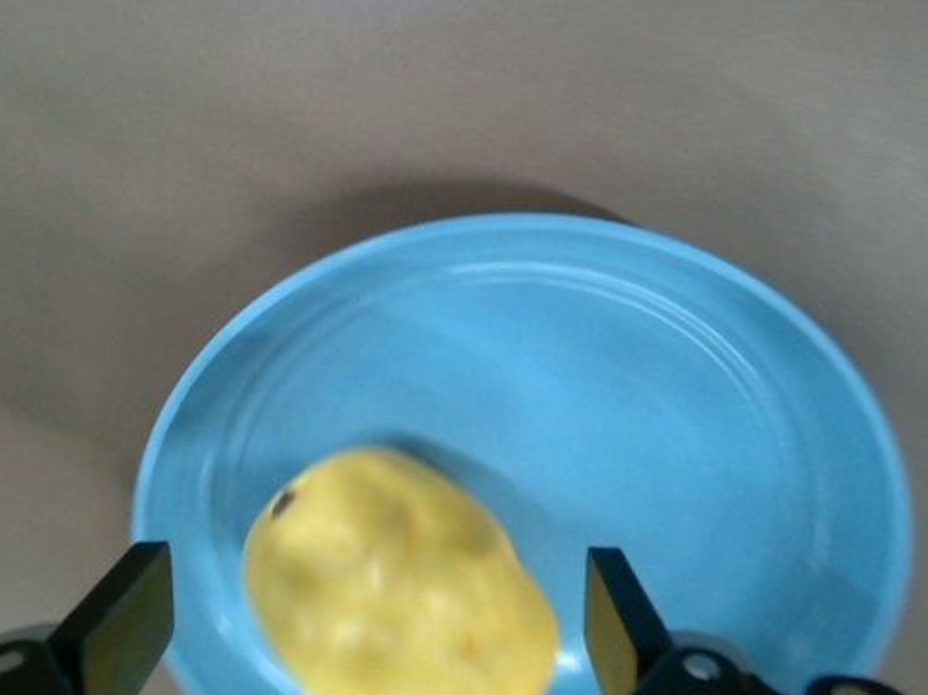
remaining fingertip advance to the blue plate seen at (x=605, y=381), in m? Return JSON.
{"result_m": 0.026}
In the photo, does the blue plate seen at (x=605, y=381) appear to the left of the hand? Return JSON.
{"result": false}
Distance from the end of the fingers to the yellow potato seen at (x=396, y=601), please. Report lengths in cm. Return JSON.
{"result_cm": 1.3}
